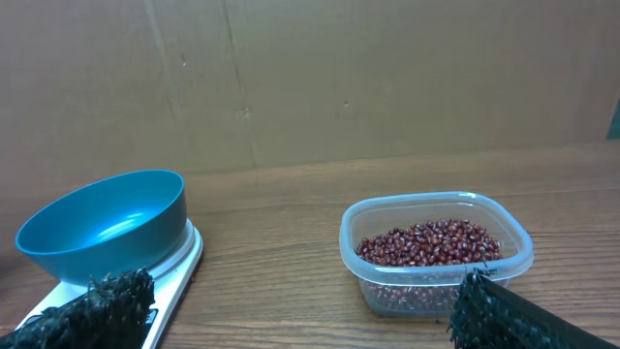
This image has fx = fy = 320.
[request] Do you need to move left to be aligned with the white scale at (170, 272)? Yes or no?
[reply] Yes.
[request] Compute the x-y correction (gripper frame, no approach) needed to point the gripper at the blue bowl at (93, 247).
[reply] 19.4 centimetres to the left and 10.7 centimetres down.
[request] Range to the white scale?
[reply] 35.2 centimetres.
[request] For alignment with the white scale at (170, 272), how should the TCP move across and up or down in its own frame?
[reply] 15.5 centimetres to the left and 17.7 centimetres down.
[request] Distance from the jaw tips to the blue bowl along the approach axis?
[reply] 15.5 centimetres.
